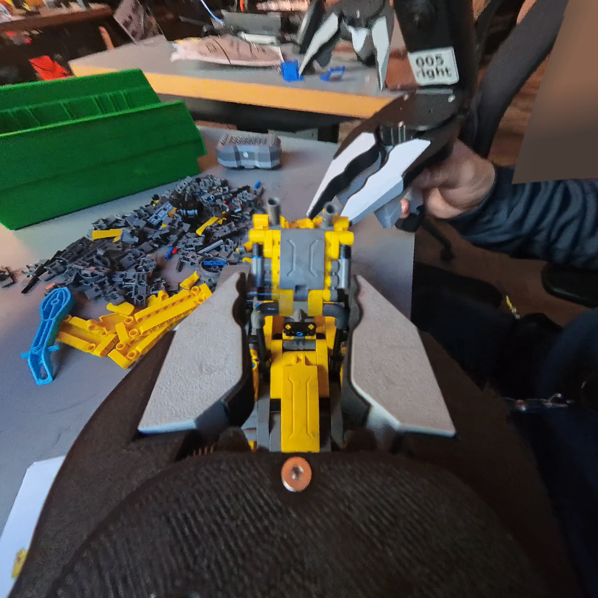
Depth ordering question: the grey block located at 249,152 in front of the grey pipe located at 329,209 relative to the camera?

No

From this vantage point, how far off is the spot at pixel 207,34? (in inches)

25.6

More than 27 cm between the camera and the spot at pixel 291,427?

No

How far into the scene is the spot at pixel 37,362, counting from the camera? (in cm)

21.4

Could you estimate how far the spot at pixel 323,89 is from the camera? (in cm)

44.1

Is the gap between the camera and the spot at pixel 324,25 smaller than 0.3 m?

No

